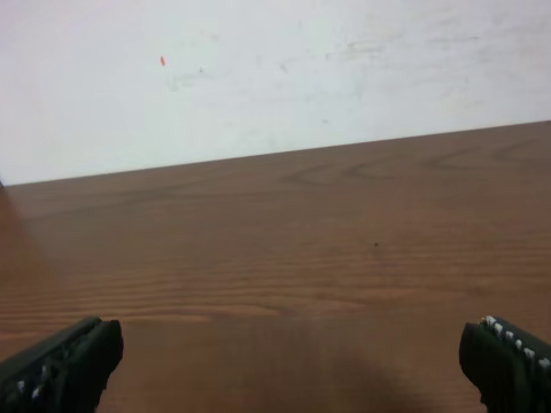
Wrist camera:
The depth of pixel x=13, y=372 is 6.8 centimetres.
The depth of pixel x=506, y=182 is 43.6 centimetres.
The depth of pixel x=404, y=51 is 52.6 centimetres.
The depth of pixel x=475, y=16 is 49.8 centimetres.
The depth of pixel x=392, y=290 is 32.2 centimetres.
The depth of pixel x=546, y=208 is 38.4 centimetres.
